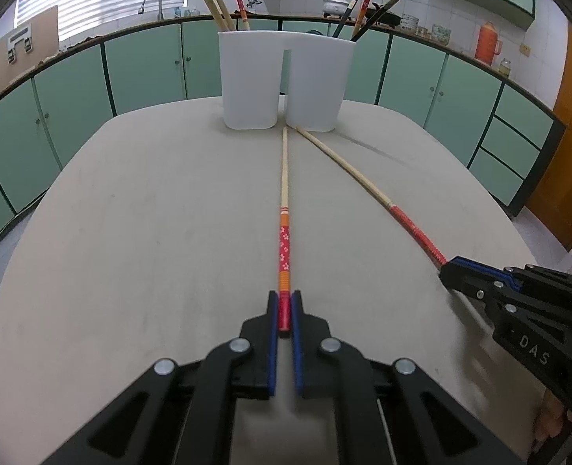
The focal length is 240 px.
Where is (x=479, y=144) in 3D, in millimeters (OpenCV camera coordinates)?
(1174, -545, 1045)

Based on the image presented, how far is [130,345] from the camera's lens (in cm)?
10.0

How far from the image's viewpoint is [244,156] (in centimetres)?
22.6

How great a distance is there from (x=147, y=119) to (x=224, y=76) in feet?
0.562

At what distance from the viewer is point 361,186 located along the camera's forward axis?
0.206 metres

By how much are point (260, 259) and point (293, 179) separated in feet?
0.287

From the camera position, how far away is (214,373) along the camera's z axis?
6.3 cm

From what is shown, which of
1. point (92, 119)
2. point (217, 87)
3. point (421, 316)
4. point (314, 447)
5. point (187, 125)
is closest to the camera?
point (314, 447)

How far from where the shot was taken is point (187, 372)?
67 millimetres

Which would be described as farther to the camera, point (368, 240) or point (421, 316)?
point (368, 240)

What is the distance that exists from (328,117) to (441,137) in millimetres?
1408

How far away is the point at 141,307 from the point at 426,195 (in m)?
0.253

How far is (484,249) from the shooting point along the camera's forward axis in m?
0.165

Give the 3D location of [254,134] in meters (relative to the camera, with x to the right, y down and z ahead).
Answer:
(-0.036, -0.113, 0.262)

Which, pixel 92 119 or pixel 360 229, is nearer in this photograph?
pixel 360 229

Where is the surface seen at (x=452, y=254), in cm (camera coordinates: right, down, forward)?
(13.2, 1.6, 15.8)

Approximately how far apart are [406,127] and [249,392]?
0.420 m

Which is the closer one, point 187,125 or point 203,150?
point 203,150

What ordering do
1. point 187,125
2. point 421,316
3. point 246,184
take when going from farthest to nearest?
point 187,125 > point 246,184 > point 421,316

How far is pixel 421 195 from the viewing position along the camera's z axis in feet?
0.682

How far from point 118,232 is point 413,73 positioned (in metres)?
1.644

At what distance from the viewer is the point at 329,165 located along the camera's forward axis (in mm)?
226

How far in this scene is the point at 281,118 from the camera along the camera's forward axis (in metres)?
0.300
